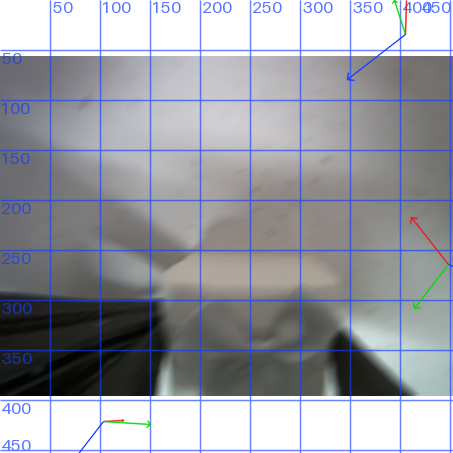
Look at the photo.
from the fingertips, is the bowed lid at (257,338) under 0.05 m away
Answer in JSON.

{"estimate": true}

